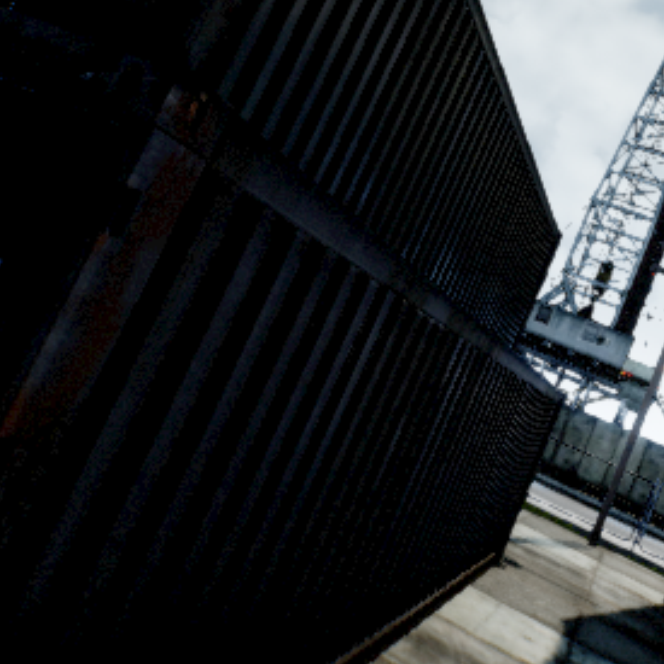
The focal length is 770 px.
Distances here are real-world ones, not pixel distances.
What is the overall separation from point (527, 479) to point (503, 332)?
2.64 m

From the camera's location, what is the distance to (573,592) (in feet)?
43.5

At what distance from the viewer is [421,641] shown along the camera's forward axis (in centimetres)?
808

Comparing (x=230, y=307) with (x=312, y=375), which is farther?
(x=312, y=375)

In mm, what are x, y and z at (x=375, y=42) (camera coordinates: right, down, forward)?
(340, -2292, 5888)

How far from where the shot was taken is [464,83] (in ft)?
25.6

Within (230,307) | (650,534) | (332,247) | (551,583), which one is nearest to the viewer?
(230,307)

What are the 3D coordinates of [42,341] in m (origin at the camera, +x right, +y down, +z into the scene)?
(-0.72, 0.01, 2.10)

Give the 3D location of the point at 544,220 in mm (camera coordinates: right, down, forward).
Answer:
(3857, -2035, 13523)

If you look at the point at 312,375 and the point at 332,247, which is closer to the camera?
the point at 332,247

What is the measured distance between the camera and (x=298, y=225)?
120 inches

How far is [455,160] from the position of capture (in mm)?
8408

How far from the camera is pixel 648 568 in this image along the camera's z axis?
65.8 ft

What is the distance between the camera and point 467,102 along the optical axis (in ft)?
26.5

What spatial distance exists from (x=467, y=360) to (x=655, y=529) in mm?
30053

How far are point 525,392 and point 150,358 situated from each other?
7.47 metres

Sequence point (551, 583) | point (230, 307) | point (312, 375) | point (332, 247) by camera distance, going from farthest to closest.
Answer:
point (551, 583) → point (312, 375) → point (332, 247) → point (230, 307)

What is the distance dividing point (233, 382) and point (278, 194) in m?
0.78

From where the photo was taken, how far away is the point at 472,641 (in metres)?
8.69

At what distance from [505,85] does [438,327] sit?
15.9ft

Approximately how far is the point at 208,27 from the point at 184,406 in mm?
2339

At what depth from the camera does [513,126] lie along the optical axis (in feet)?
31.9
